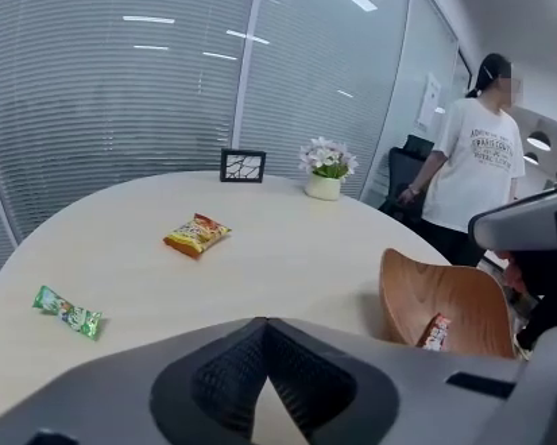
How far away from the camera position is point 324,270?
356mm

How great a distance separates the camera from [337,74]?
93.6cm

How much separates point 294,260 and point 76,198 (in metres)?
0.90

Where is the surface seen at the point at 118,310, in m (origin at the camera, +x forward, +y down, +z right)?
(0.199, 0.111, -0.198)

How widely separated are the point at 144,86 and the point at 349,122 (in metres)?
1.08

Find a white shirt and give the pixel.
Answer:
(480, 166)

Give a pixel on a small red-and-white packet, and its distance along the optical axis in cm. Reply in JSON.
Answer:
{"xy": [437, 332], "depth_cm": 22.8}

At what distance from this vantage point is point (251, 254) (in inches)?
14.17

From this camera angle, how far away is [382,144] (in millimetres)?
1385

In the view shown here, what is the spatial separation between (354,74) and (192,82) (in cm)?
88.4

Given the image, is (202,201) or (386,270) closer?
(386,270)

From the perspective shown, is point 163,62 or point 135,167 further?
point 135,167

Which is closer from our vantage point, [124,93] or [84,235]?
[84,235]

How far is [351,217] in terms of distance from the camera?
1.938 ft

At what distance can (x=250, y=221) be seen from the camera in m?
0.46

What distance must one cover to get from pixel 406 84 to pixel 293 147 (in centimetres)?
110.2

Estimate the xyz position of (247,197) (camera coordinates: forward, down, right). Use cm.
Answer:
(58.6, -7.3, -9.0)

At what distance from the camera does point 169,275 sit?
27.2cm

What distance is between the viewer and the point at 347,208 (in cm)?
65.9
